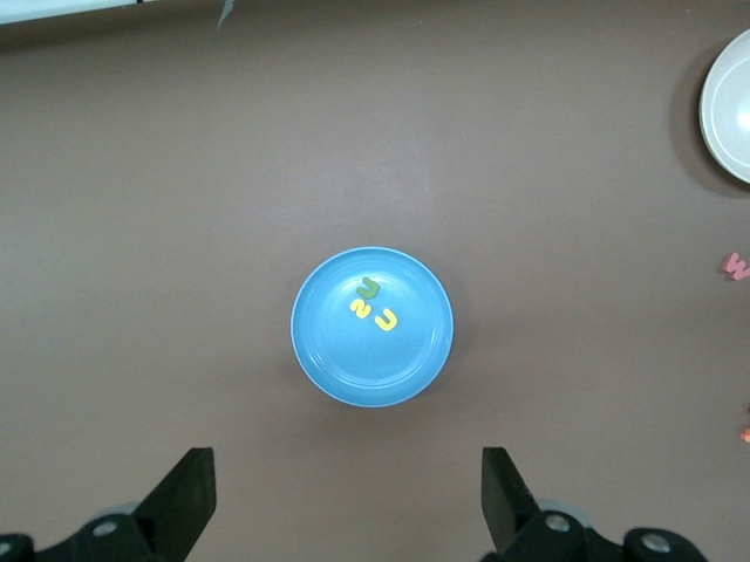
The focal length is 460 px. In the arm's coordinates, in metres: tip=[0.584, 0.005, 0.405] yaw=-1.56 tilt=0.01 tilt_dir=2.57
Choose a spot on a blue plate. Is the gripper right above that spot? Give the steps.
Blue plate: pixel (370, 313)
Where the gripper would land: (372, 305)
Error right in the image ≈ -0.002 m
Error up in the image ≈ -0.010 m
Image right, in the arm's axes = (cos(yaw), sin(yaw)) = (cos(-1.56), sin(-1.56)) = (0.011, -1.000)
Image up, in the arm's axes = (-sin(yaw), cos(yaw)) = (1.000, 0.011)
Move = error right × image right + error up × image up = -0.002 × (0.011, -1.000) + (-0.010) × (1.000, 0.011) = (-0.010, 0.002) m
Goal = tip + move = (0.584, 0.005) + (-0.010, 0.002) = (0.574, 0.007) m
Length of the move = √((-0.010)² + 0.002²) = 0.010 m
Lined up (within 0.02 m)? 0.010 < 0.02, so yes
